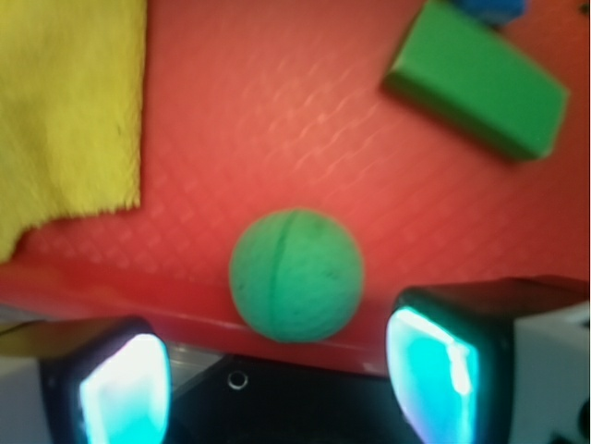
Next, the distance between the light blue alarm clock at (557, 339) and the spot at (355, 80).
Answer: This image doesn't seem to have a light blue alarm clock in it.
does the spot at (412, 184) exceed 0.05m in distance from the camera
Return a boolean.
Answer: true
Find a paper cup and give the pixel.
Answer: I can't spot any paper cup.
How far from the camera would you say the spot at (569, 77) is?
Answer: 0.106m
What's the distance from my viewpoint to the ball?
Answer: 0.076m
